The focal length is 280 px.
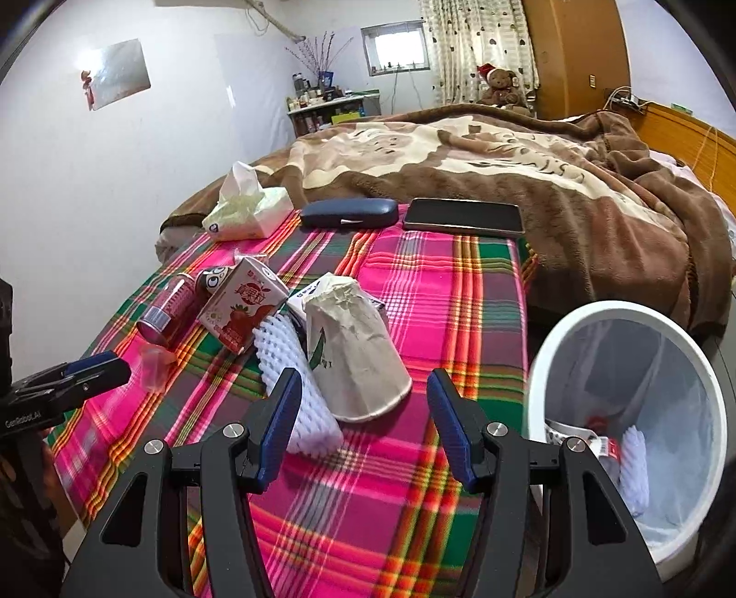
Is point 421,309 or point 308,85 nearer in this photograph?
point 421,309

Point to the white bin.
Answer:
(625, 414)

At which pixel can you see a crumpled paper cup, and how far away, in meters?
[354, 354], 0.167 meters

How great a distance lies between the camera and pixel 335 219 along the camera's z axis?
1.275 ft

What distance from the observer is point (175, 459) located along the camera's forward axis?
6.3 centimetres

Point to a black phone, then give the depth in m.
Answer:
(465, 215), 0.345 m

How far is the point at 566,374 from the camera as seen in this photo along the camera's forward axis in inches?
9.07

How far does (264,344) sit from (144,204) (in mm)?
1529

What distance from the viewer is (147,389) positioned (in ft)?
0.726

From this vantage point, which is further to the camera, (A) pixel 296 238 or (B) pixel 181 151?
(B) pixel 181 151

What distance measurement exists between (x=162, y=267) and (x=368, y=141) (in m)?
0.985

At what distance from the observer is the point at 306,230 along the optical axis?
0.415 m

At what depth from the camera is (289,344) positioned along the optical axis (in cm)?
20.0

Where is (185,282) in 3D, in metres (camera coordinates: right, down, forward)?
(-0.211, -0.028, 0.295)

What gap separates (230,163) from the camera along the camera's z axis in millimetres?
1638

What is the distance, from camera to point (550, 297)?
1.560ft

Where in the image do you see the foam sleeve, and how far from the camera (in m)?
(294, 382), 0.109 m

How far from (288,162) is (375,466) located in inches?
34.85

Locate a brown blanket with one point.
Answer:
(528, 161)

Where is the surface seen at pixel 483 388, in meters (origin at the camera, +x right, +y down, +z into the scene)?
(0.087, 0.059, 0.183)

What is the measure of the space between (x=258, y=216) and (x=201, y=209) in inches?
16.61

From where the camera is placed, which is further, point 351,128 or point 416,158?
point 351,128
